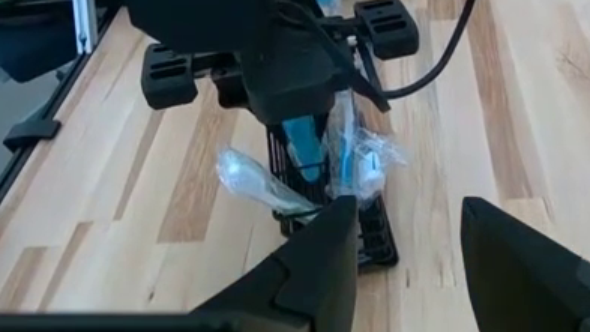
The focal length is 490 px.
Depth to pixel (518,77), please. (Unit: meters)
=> approx. 0.490 m
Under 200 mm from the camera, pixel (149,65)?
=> no
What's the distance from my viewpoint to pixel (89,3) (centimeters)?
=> approx. 69.2 cm
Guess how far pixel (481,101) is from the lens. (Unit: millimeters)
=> approx. 481 mm
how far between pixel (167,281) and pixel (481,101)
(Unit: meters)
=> approx. 0.344 m
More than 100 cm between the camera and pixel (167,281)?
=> no
